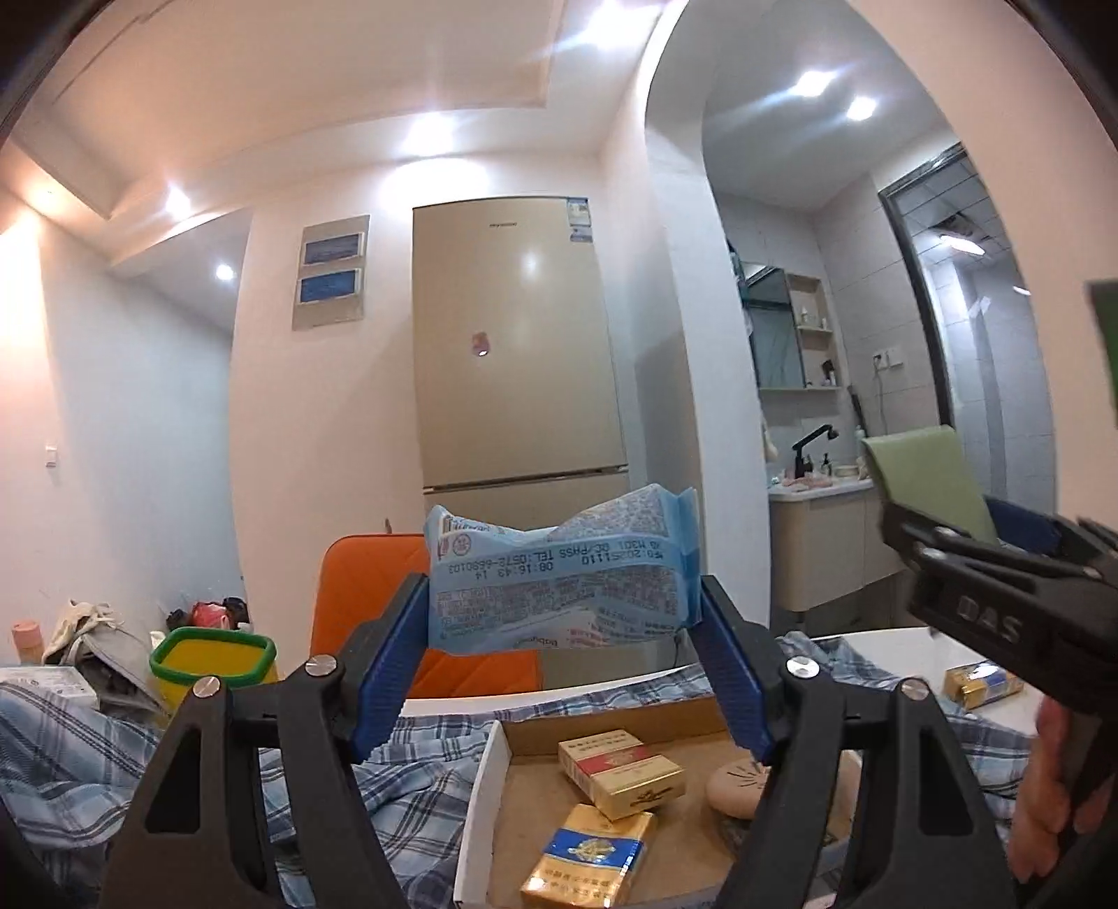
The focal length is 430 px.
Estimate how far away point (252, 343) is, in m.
1.409
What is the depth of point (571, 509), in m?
1.069
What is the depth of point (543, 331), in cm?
107.8
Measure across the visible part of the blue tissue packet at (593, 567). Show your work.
Physical size ~ 7.0 cm
Endpoints: (429, 578), (699, 561)
Size in pixels = sqrt((699 - 429)**2 + (578 - 561)**2) = 271 px
